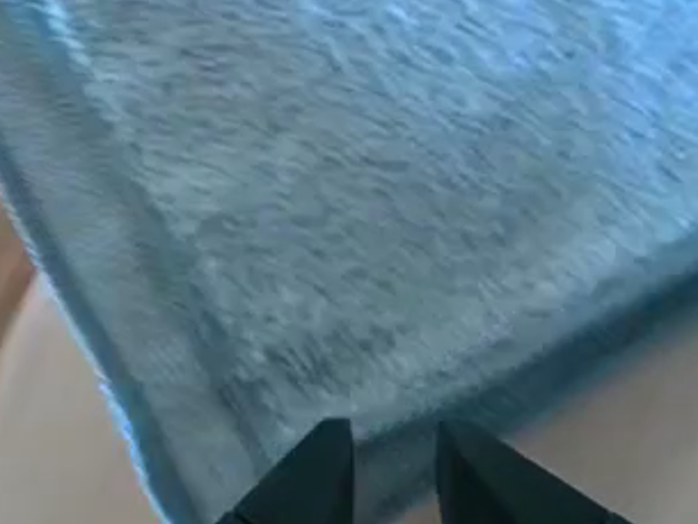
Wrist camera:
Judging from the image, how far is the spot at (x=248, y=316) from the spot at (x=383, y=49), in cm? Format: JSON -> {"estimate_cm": 5.9}
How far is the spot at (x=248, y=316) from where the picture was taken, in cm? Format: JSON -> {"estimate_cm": 13.9}
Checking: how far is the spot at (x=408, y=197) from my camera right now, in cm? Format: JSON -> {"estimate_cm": 14.1}
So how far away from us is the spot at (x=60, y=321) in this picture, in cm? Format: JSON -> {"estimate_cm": 15.1}
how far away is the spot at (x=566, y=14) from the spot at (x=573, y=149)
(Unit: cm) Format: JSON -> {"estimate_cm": 2.8}
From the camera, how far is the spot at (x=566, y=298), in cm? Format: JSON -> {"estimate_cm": 13.2}
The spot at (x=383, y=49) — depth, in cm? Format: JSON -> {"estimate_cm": 15.0}
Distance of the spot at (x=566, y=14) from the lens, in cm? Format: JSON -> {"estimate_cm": 14.9}
